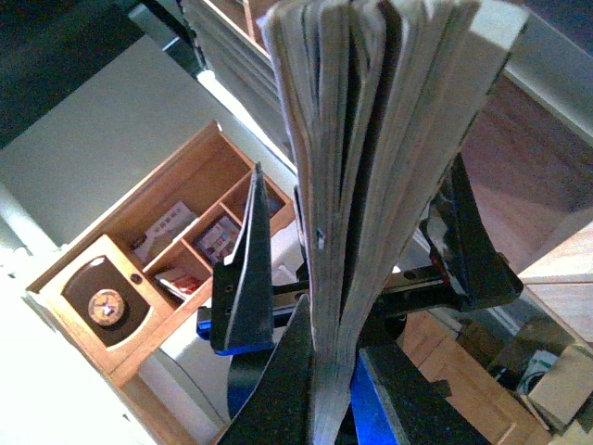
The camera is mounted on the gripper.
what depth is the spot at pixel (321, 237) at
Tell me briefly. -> Somewhere near 7.0 cm.
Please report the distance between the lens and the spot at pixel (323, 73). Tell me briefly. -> Maybe 6.0 cm.
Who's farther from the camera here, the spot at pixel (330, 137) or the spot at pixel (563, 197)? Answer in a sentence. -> The spot at pixel (563, 197) sits farther back.
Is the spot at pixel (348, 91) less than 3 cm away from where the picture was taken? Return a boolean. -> False
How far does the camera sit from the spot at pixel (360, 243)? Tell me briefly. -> 7.0 cm from the camera.
